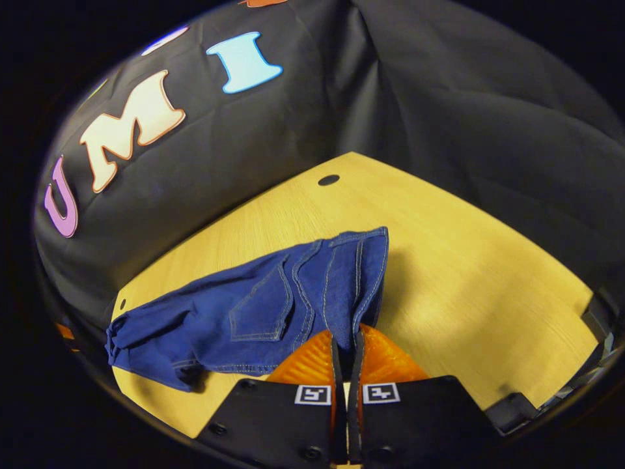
The scene depth at the table at x=483, y=260 is 16 cm.
In the comparison between the point at x=417, y=135 and the back pocket at x=264, y=312, the closer to the camera is the back pocket at x=264, y=312.
Weighing the point at x=313, y=360 against the point at x=276, y=310 for camera distance, the nearer is the point at x=313, y=360.
In this image, the depth of the point at x=290, y=183 is roughly 52 cm.
